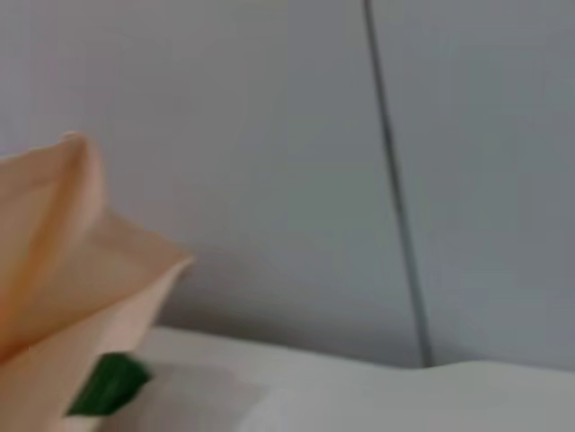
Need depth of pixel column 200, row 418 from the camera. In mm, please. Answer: 357mm or so.
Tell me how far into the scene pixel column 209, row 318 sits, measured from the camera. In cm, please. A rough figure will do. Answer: 47cm.
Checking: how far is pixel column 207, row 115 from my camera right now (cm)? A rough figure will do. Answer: It's 38cm away.
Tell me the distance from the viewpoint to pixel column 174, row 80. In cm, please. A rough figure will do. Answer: 38cm.
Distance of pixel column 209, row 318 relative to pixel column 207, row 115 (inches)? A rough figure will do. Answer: About 7in apart.
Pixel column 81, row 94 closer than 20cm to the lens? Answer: No.
